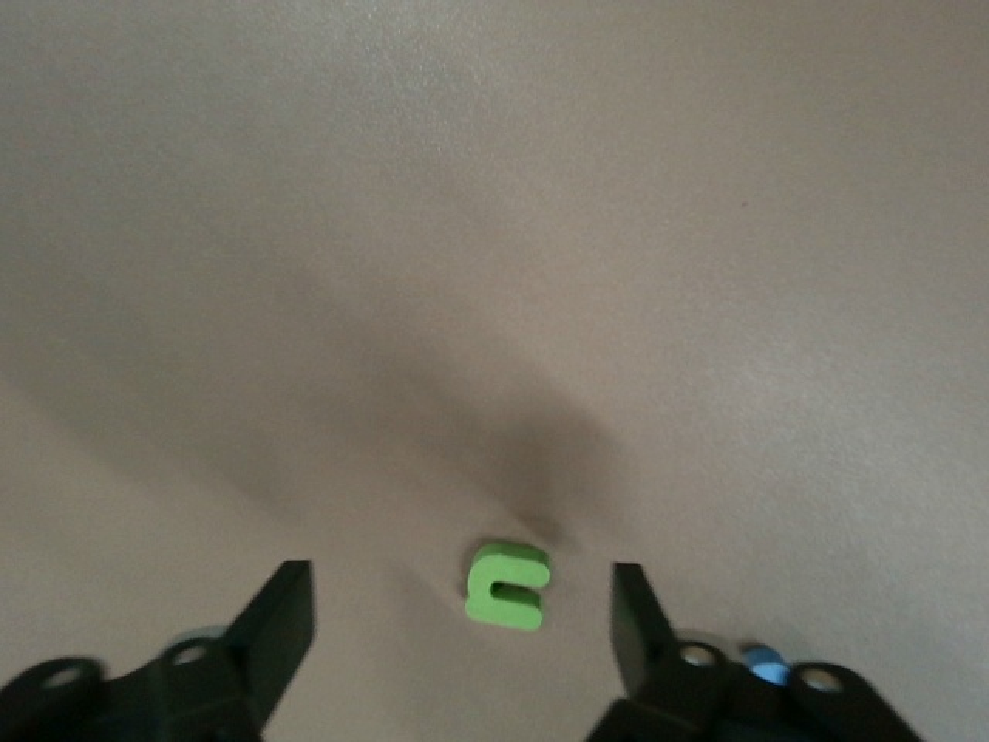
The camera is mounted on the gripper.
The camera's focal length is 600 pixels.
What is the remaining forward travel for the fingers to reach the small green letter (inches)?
1 inch.
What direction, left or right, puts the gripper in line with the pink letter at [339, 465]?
I don't see any pink letter in this image.
